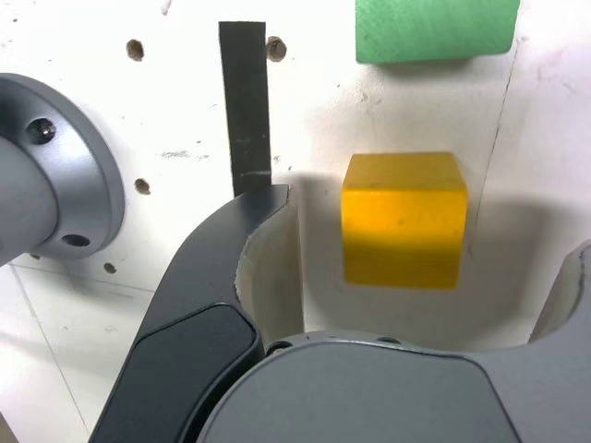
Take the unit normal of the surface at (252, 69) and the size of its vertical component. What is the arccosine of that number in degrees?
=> roughly 0°
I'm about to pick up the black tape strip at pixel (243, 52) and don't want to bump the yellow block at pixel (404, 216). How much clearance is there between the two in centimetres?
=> roughly 3.8 centimeters
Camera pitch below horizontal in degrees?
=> roughly 59°
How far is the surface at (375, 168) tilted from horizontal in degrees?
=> roughly 89°
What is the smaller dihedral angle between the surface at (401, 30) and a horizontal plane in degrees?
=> roughly 1°
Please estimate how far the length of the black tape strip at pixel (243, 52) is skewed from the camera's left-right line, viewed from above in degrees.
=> roughly 89°
